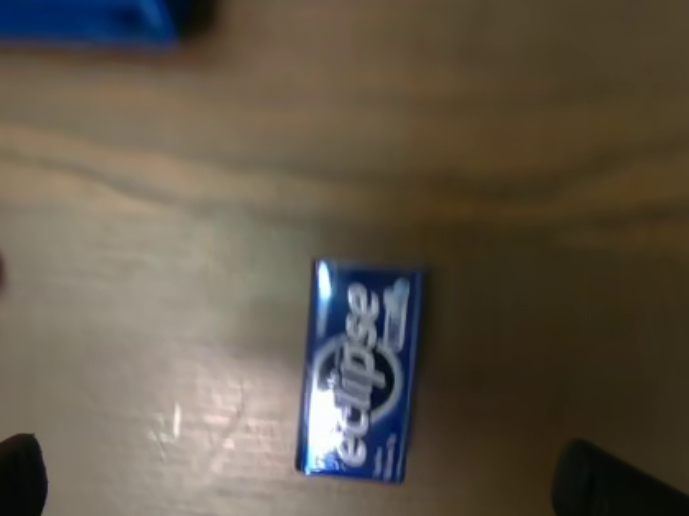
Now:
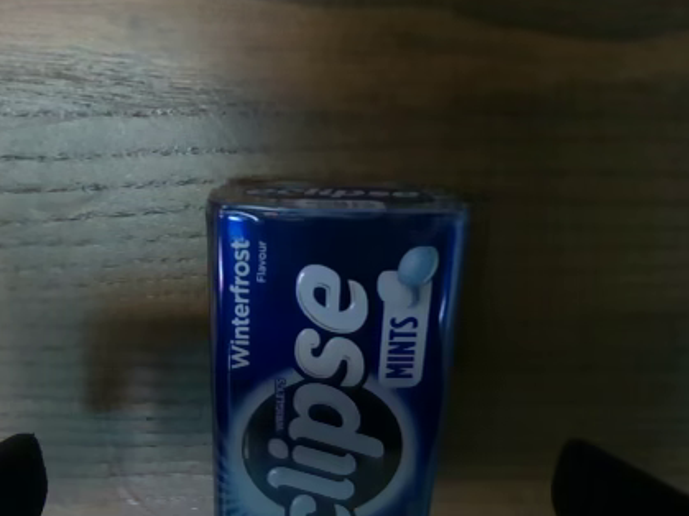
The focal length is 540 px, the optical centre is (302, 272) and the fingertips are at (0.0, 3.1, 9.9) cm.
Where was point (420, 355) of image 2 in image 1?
[402, 335]
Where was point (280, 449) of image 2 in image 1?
[335, 375]
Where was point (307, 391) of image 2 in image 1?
[349, 347]
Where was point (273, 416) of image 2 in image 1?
[334, 359]
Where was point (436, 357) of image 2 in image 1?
[409, 337]
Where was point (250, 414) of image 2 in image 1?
[323, 356]
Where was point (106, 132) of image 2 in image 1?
[262, 232]
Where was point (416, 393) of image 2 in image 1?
[401, 354]
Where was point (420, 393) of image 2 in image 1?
[402, 354]
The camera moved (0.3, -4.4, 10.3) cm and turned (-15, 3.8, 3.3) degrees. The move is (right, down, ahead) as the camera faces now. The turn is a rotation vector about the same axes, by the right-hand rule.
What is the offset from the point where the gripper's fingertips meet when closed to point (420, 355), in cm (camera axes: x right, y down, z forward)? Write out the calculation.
Match in image 1: (402, 335)
Lens distortion: small
Without the rotation = (402, 335) rotated by (15, -3.8, -3.3) degrees = (365, 188)
Shift in y = 188 - 355 = -167 px
Pixels from centre = 188 - 272 = -84 px
Depth = (focal length × move down - pixels from centre × move ahead) / shift = (540 × (-4.4) - (-84) × 10.3) / (-167) = (-2376 - (-865.2)) / (-167) = -1510.8 / (-167) = 9.0 cm
Right of the camera = (x - centre x) × depth / focal length = (420 - 302) × 9.0 / 540 = 2.0 cm
Down from the camera = (y - centre y) × depth / focal length = (355 - 272) × 9.0 / 540 = 1.4 cm
Offset = (right, down, depth) - fingertips = (2.0, 1.4, 9.0) - (0.0, 3.1, 9.9) = (2.0, -1.7, -0.9) cm
Would the fingertips close on that exact spot? no
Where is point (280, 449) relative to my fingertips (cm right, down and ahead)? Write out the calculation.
Match in image 1: (335, 375)
Lens distortion: small
Without the rotation = (335, 375) rotated by (15, -3.8, -3.3) degrees = (300, 231)
Shift in y = 231 - 449 = -218 px
Pixels from centre = 231 - 272 = -41 px
Depth = (focal length × move down - pixels from centre × move ahead) / shift = (540 × (-4.4) - (-41) × 10.3) / (-218) = (-2376 - (-422.3)) / (-218) = -1953.7 / (-218) = 9.0 cm
Right of the camera = (x - centre x) × depth / focal length = (280 - 302) × 9.0 / 540 = -0.4 cm
Down from the camera = (y - centre y) × depth / focal length = (449 - 272) × 9.0 / 540 = 3.0 cm
Offset = (right, down, depth) - fingertips = (-0.4, 3.0, 9.0) - (0.0, 3.1, 9.9) = (-0.4, -0.1, -0.9) cm
Would the fingertips close on that exact spot? yes
